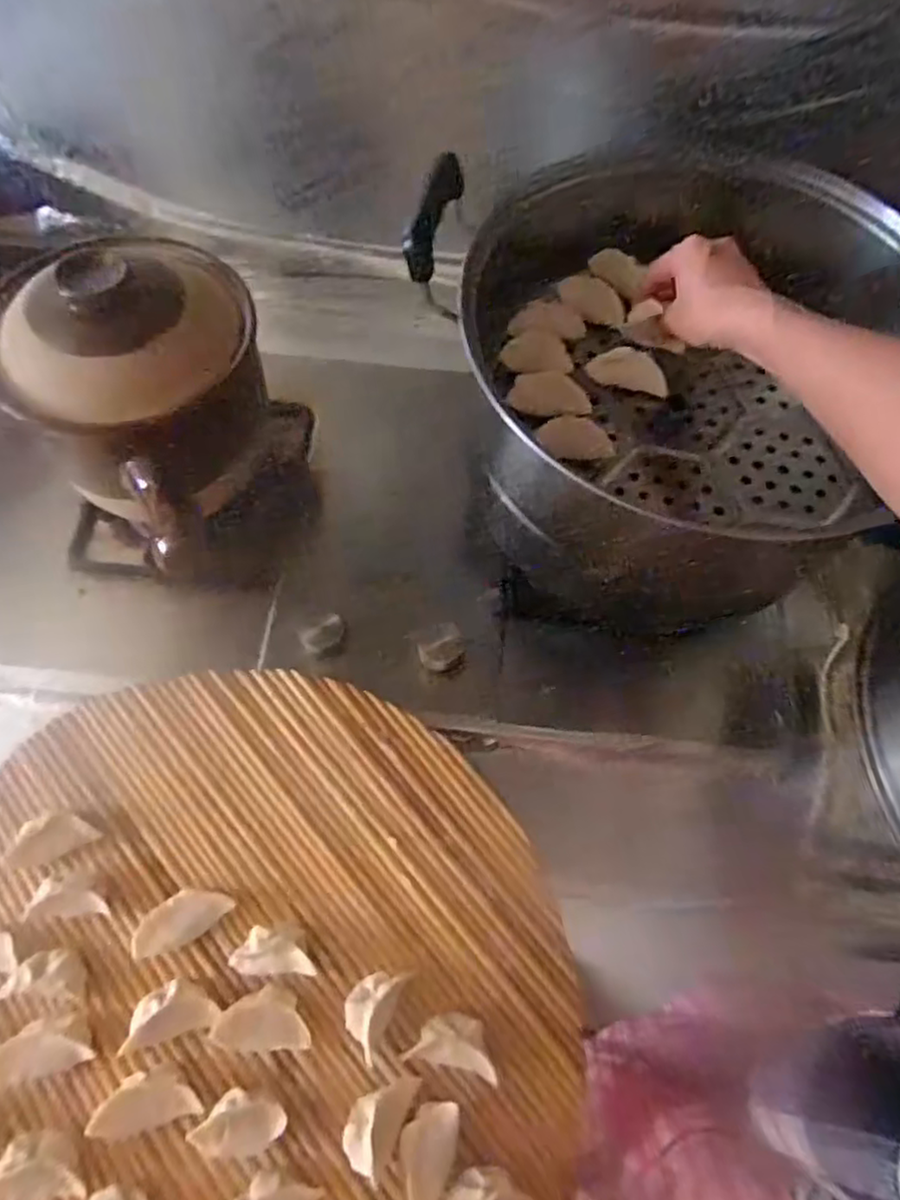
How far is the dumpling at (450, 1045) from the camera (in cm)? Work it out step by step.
Opposite edges: (401, 1055), (499, 1083)
Real span ≈ 6.8 cm
Span in pixels = √((499 − 401)² + (1083 − 1055)²) = 102 px
Focal length ≈ 670 px
Distance from the camera = focal length × real span / span in pixels = 670 × 6.8 / 102 = 44.7 cm
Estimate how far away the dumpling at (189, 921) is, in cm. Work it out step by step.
Opposite edges: (132, 958), (227, 895)
Real span ≈ 8.1 cm
Span in pixels = √((227 − 132)² + (958 − 895)²) = 114 px
Distance from the camera = focal length × real span / span in pixels = 670 × 8.1 / 114 = 47.6 cm
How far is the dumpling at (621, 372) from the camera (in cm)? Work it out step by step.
Opposite edges: (584, 368), (668, 387)
Real span ≈ 6.9 cm
Span in pixels = √((668 − 584)² + (387 − 368)²) = 86 px
Distance from the camera = focal length × real span / span in pixels = 670 × 6.9 / 86 = 53.8 cm
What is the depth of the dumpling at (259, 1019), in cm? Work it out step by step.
Opposite edges: (208, 1033), (310, 1033)
Real span ≈ 6.8 cm
Span in pixels = 310 − 208 = 102 px
Distance from the camera = focal length × real span / span in pixels = 670 × 6.8 / 102 = 44.7 cm
